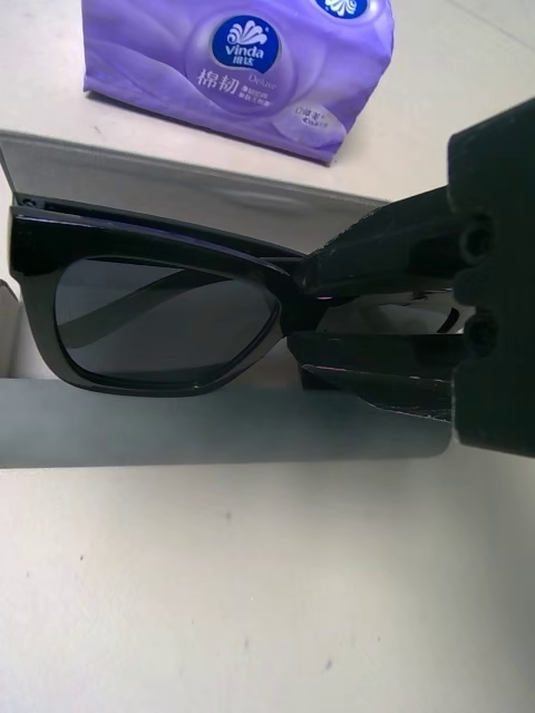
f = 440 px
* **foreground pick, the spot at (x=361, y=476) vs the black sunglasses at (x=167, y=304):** black sunglasses at (x=167, y=304)
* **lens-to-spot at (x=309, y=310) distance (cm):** 12.2
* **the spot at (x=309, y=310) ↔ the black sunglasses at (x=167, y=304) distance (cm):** 3.8
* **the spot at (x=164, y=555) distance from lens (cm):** 13.9
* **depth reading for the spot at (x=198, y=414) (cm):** 13.3
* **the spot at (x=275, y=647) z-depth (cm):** 14.0
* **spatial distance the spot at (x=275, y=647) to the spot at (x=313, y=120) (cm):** 20.9
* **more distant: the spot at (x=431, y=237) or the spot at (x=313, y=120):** spot at (x=313, y=120)
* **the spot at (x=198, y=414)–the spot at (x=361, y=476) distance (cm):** 7.4
